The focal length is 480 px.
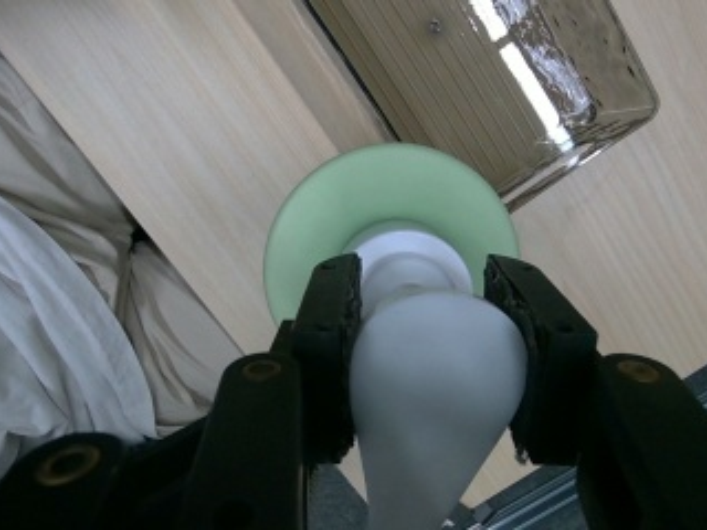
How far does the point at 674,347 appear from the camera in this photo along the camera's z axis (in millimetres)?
409

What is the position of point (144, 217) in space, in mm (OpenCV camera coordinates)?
(-163, -37, 385)

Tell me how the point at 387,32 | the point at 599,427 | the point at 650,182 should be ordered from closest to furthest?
the point at 599,427
the point at 387,32
the point at 650,182

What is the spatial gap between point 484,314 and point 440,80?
31.8cm

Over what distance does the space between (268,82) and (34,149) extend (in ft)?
0.656

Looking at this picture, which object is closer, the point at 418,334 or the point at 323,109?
the point at 418,334

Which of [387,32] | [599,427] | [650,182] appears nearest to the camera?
[599,427]

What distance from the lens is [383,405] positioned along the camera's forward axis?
0.270 feet

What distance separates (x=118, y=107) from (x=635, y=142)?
1.317 feet

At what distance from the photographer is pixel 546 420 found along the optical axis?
0.263 ft

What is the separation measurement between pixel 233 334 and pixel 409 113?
0.229 meters

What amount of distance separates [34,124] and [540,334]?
1.437 feet

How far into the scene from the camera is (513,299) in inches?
3.65

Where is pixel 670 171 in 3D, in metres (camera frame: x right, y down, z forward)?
(0.259, -0.077, 0.375)

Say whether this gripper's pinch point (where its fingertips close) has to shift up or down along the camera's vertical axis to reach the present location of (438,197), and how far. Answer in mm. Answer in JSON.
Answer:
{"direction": "up", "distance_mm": 30}

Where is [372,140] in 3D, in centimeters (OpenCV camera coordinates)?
(1.5, -9.7, 37.2)

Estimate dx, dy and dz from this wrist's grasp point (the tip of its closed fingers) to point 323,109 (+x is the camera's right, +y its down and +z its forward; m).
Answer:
(-0.038, -0.125, 0.255)

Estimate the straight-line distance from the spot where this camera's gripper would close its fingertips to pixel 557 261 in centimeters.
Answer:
32.1

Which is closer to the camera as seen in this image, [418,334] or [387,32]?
[418,334]

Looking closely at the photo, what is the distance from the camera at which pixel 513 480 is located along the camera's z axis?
44.0 cm

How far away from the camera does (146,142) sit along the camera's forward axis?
37.3 centimetres

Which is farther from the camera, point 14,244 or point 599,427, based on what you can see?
point 14,244

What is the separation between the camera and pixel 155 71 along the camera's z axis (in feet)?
1.187

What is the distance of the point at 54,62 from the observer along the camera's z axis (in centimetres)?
36.1

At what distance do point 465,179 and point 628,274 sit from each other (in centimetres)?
30.3

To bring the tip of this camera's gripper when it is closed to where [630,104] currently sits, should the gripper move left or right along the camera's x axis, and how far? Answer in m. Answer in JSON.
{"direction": "right", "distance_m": 0.174}

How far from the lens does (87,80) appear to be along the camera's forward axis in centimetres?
36.4
